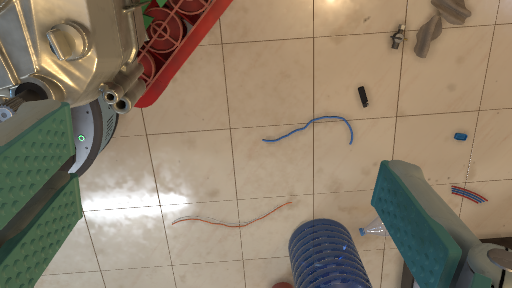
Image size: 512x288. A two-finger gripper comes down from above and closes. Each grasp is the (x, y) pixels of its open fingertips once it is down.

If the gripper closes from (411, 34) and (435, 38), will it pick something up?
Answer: Yes

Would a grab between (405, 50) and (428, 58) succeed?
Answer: No

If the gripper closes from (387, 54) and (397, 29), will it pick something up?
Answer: No

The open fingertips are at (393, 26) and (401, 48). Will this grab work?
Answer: Yes

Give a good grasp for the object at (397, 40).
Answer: [[386, 40], [407, 33]]

